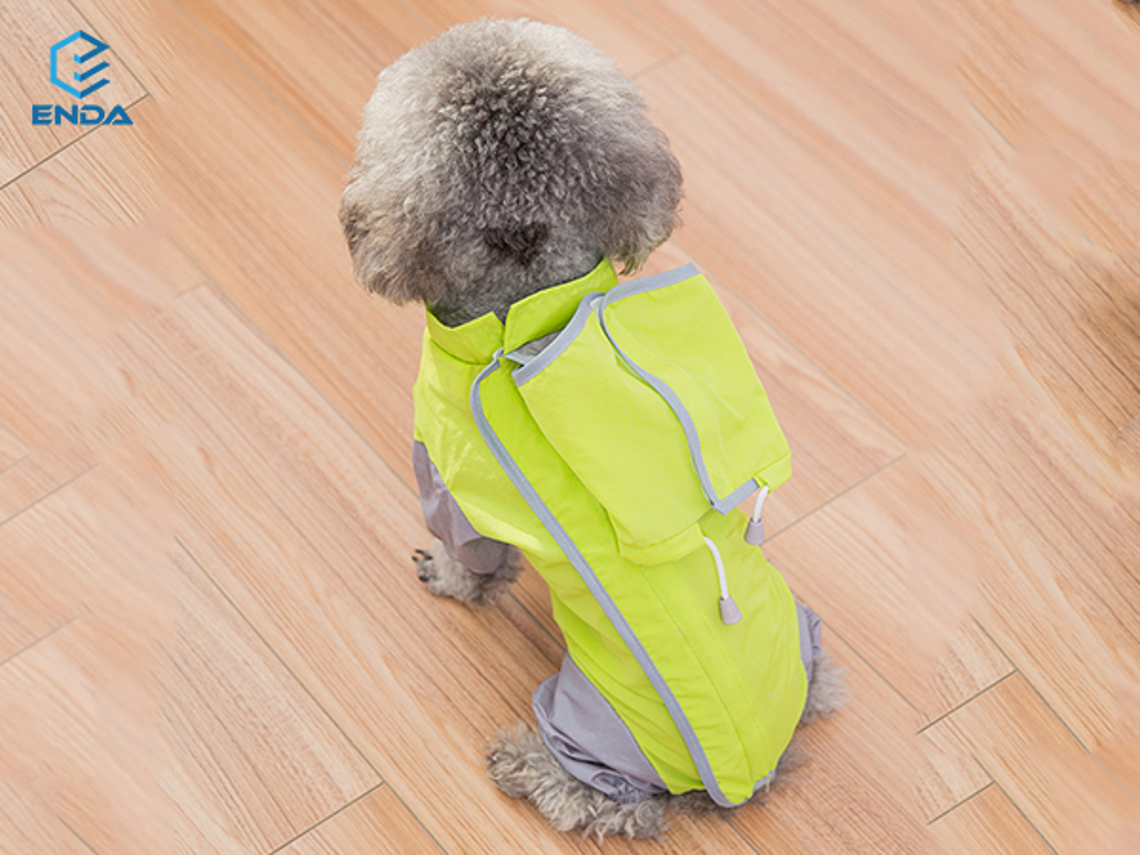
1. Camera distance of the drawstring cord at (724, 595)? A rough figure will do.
About 92 centimeters.
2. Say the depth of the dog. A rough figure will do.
The camera is 86 centimeters from the dog.
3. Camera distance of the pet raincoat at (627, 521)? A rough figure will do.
Roughly 89 centimeters.
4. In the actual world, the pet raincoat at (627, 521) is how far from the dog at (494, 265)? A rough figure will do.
Approximately 14 centimeters.
